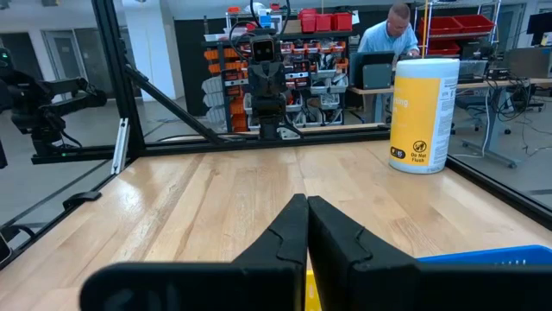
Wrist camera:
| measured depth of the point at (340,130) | 32.2 inches |
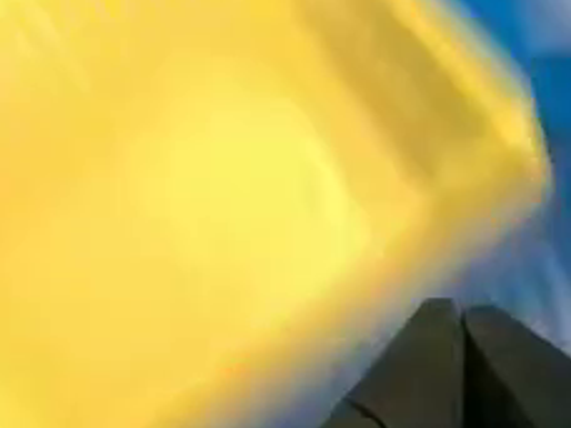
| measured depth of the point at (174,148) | 8.8 inches |
